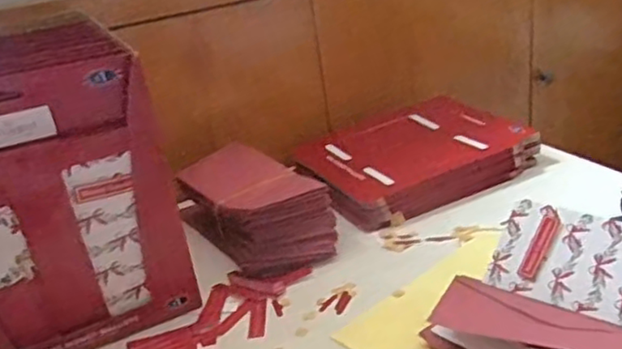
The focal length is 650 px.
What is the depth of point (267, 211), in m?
0.676
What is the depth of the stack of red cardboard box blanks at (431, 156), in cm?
82.7
